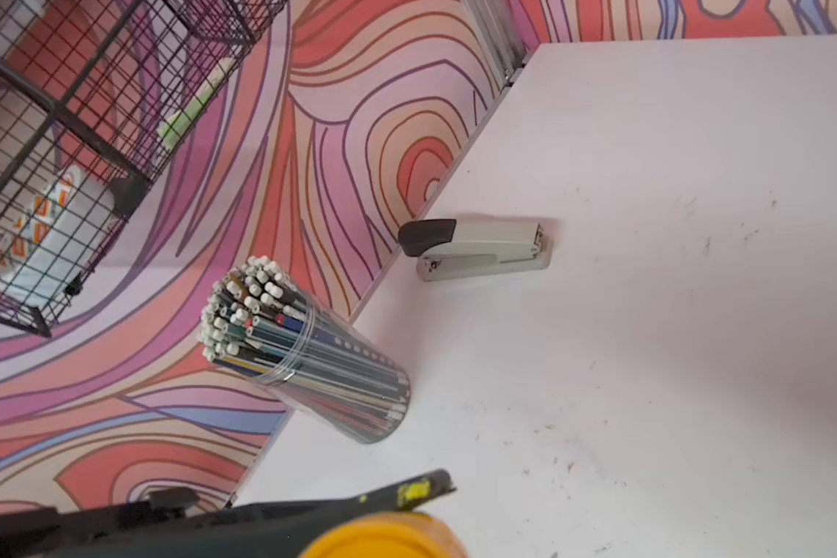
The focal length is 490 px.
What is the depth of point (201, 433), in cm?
58.8
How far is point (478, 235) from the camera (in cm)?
47.1
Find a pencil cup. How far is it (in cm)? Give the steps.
Location: (305, 362)
Opposite edges: (214, 288), (390, 434)
Size in pixels = sqrt((390 - 214)^2 + (434 - 288)^2) = 229 px
True size ≈ 19.8 cm
Depth = focal length * true size / size in pixels = 490 * 19.8 / 229 = 42.4 cm
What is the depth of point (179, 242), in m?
0.50
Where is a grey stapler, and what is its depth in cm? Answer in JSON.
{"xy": [474, 245], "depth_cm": 47.2}
